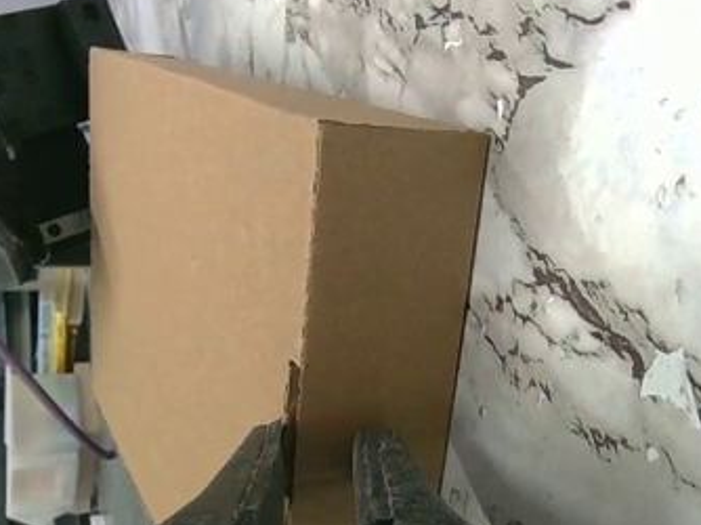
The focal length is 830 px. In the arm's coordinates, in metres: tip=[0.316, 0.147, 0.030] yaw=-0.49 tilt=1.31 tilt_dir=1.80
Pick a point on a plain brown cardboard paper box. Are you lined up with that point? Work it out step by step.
Plain brown cardboard paper box: pixel (286, 232)
Spot straight below the gripper: (325, 441)
Gap right in the image: about 0.004 m
Gap up in the image: about 0.036 m
Image right, in the arm's axes = (cos(yaw), sin(yaw)) = (cos(-0.49), sin(-0.49)) = (0.882, -0.471)
Image up, in the arm's axes = (-sin(yaw), cos(yaw)) = (0.471, 0.882)
Move = gap right * image right + gap up * image up = 0.004 * (0.882, -0.471) + 0.036 * (0.471, 0.882) = (0.020, 0.030) m
Target = tip + move = (0.316, 0.147) + (0.020, 0.030) = (0.336, 0.177) m
Length of the move = sqrt(0.020^2 + 0.030^2) = 0.036 m
Lined up (within 0.02 m)? 0.036 >= 0.02, so no
